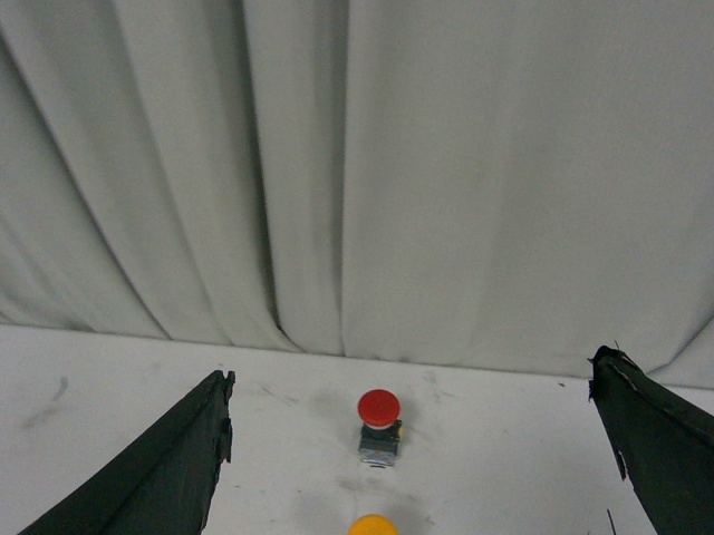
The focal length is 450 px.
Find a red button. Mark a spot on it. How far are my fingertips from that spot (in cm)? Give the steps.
Where the fingertips would meet: pixel (392, 372), depth ≈ 10.0 cm
Red button: pixel (377, 407), depth ≈ 38.8 cm
Forward = object depth - fingertip depth = 38.8 - 10.0 = 28.8 cm
Right of the fingertips ≈ 0.9 cm
Down from the fingertips ≈ 9.5 cm
Total distance = √(forward² + right² + down²) = √(28.8² + 0.9² + 9.5²) = 30.3 cm
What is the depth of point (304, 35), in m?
0.288
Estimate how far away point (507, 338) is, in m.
0.453
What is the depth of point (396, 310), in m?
0.447
